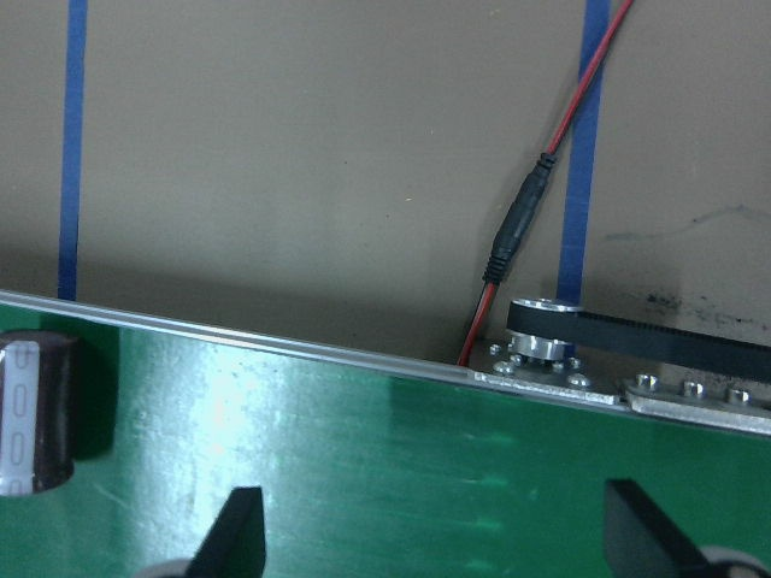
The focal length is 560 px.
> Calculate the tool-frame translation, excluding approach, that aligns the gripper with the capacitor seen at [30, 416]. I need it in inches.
left 5.4; up 0.4
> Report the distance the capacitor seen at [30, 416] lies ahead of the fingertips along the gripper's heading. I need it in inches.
1.5
